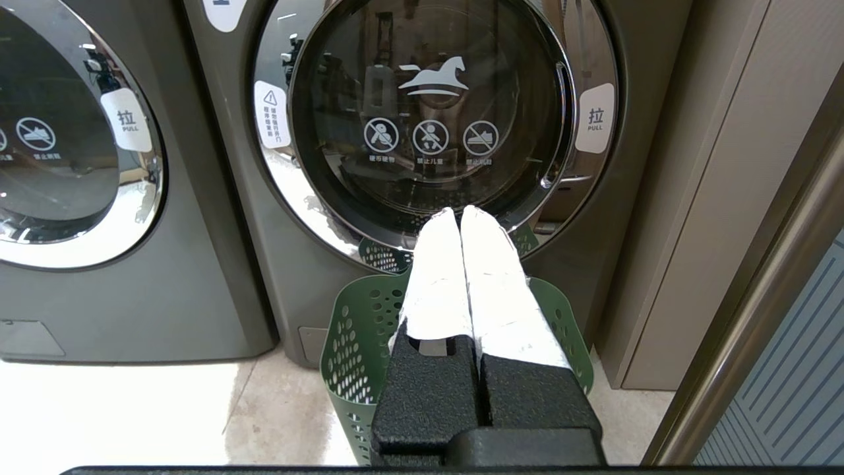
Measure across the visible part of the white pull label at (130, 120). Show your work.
Actual size ≈ 5.9 cm
Edge pixels: (111, 128), (145, 115)
Apparent size = sqrt((145 - 111)^2 + (128 - 115)^2) = 36 px
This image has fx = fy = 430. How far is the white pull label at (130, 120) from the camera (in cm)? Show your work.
Distance = focal length * actual size / apparent size = 430 * 5.9 / 36 = 70.5 cm
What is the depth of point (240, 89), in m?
0.603
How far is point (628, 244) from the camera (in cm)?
78.3
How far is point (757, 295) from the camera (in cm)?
26.0
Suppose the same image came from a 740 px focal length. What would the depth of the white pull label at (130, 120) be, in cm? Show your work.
Distance = focal length * actual size / apparent size = 740 * 5.9 / 36 = 121.3 cm
